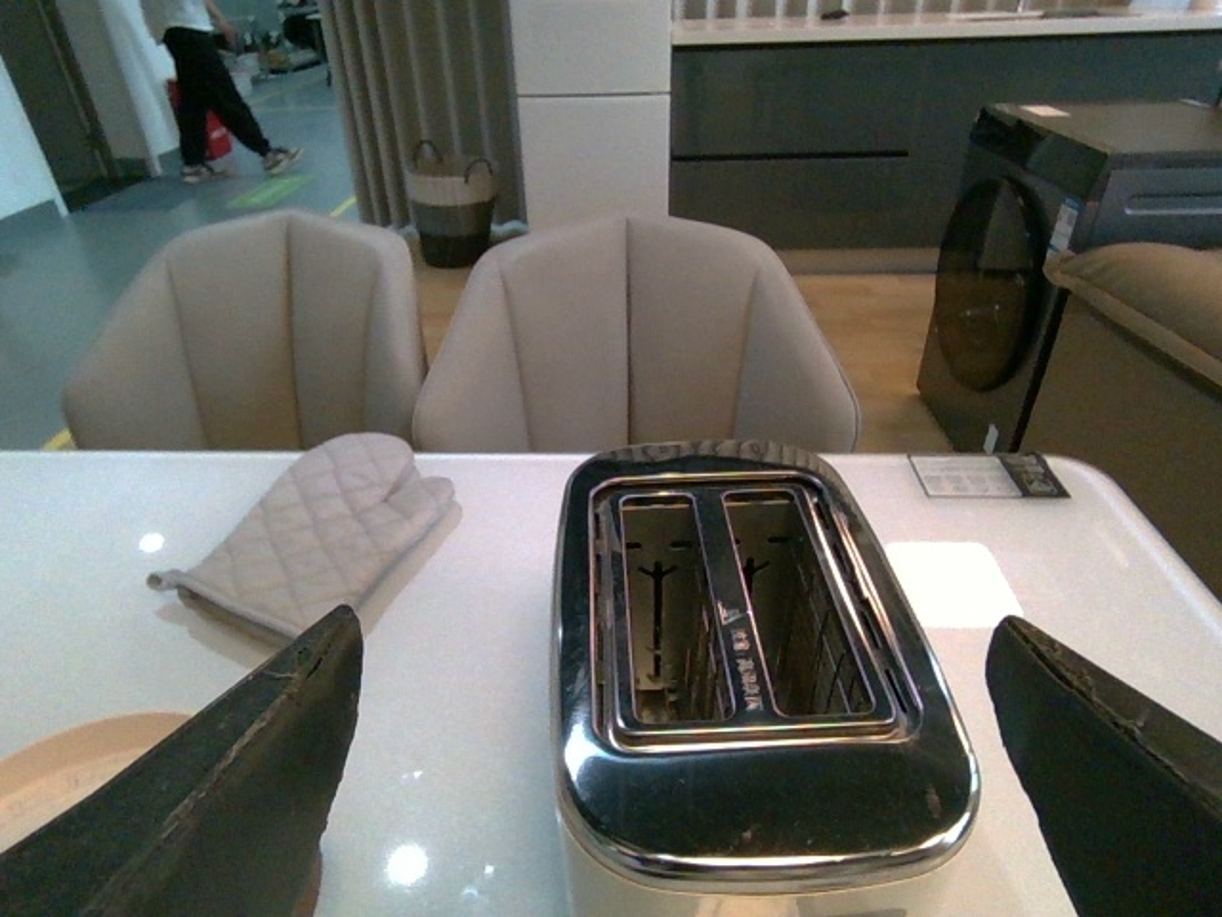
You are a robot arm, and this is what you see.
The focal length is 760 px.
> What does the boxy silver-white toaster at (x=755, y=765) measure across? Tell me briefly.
Roughly 15.1 cm.
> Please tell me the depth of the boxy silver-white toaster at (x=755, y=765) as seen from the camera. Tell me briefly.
26.2 cm, roughly.
